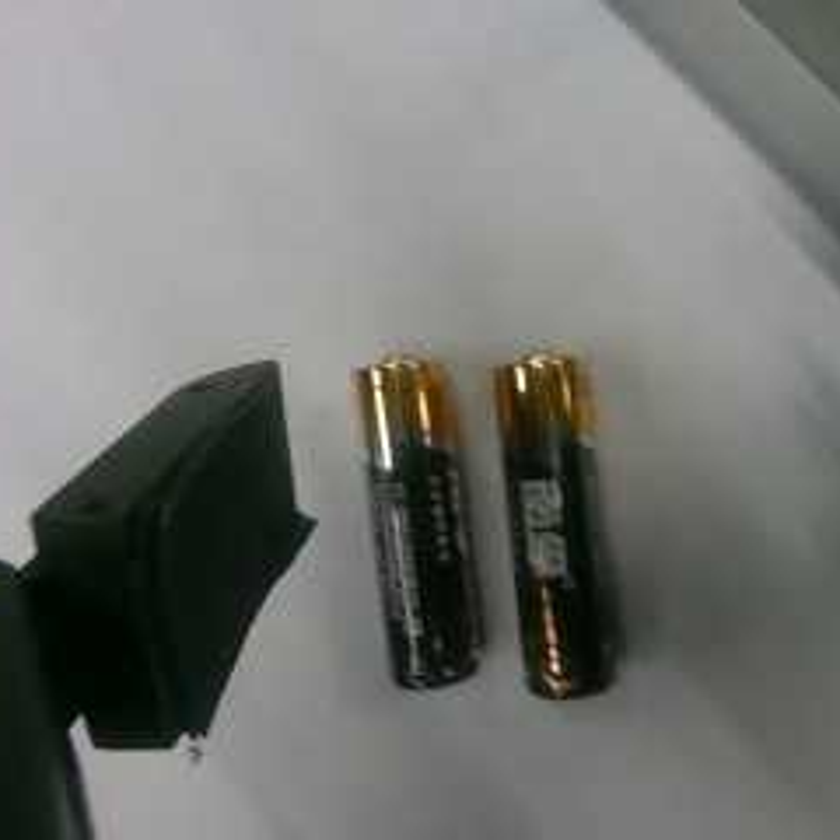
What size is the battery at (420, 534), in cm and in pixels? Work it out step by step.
Actual span ≈ 4.9 cm
Opposite edges: (397, 357), (440, 683)
Span in pixels = √((440 − 397)² + (683 − 357)²) = 329 px
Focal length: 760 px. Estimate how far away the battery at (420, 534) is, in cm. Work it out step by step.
Depth = focal length × actual span ÷ span in pixels = 760 × 4.9 ÷ 329 = 11.3 cm
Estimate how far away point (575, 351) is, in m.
0.12
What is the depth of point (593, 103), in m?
0.12
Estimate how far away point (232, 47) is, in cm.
12.9
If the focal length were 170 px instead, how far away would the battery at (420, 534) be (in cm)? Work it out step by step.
Depth = focal length × actual span ÷ span in pixels = 170 × 4.9 ÷ 329 = 2.5 cm
